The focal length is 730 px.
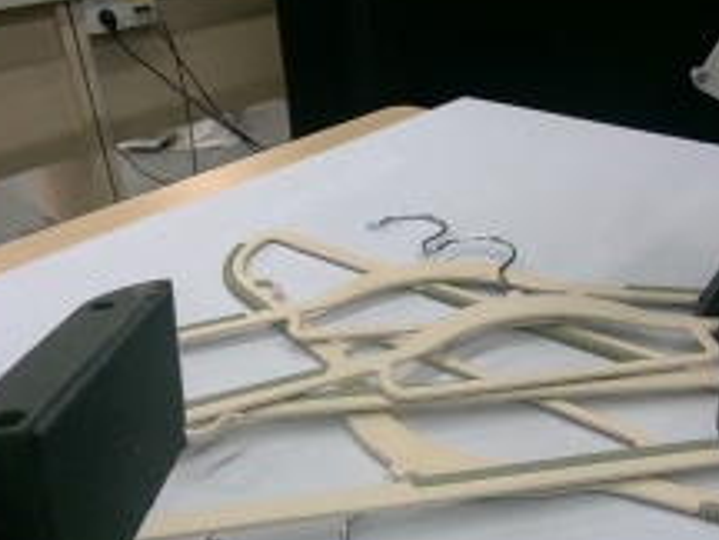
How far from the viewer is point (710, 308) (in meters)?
0.348

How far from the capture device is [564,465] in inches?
11.05

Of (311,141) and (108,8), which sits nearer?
(311,141)

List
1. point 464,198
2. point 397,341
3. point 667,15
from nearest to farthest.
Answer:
point 397,341 → point 464,198 → point 667,15

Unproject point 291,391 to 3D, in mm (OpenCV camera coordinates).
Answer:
(-31, 56, 335)

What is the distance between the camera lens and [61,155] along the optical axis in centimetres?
158.7

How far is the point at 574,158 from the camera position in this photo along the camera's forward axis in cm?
56.0

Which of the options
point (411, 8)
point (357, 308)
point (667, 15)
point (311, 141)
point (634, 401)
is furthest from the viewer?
point (411, 8)

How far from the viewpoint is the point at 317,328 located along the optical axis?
0.379 metres

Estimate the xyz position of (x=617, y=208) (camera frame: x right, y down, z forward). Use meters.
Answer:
(0.175, -0.042, 0.482)

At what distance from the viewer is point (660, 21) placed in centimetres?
99.2

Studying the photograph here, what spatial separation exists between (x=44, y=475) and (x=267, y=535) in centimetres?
21.8

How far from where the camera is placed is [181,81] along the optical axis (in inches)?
65.82

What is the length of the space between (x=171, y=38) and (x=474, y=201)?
1319mm

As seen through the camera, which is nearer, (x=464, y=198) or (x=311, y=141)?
(x=464, y=198)

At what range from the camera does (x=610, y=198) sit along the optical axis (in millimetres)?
497

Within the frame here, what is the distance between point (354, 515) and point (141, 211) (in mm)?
379

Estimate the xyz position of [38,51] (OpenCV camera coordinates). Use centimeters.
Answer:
(-64.7, -44.1, 148.4)

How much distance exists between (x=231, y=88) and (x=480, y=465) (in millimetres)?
1616

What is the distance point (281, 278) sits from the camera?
43.7 centimetres

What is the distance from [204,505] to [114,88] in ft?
4.869

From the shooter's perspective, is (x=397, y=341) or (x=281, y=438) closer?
(x=281, y=438)

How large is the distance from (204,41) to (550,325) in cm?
150.1
